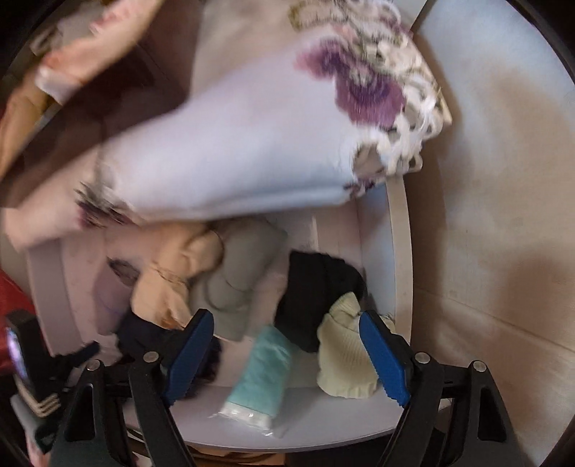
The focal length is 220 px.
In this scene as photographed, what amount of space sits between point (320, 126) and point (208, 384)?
37.1 centimetres

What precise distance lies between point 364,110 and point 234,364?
0.339 metres

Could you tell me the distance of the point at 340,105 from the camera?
0.096 meters

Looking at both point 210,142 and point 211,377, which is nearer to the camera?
point 210,142

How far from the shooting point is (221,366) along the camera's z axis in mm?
293

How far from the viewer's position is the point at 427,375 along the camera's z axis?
5.6 cm

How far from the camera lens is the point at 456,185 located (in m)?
0.153

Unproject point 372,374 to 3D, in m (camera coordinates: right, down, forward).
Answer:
(0.092, 0.131, 0.184)

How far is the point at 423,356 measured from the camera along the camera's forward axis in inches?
2.68

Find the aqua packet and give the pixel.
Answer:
[262,374]

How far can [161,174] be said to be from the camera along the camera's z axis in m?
0.114

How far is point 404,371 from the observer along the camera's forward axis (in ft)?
0.204

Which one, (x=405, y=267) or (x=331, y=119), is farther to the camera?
(x=405, y=267)

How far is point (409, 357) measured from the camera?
6.8 cm

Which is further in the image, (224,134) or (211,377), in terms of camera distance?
(211,377)

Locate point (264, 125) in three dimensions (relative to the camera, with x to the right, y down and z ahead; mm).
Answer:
(-9, -63, 102)
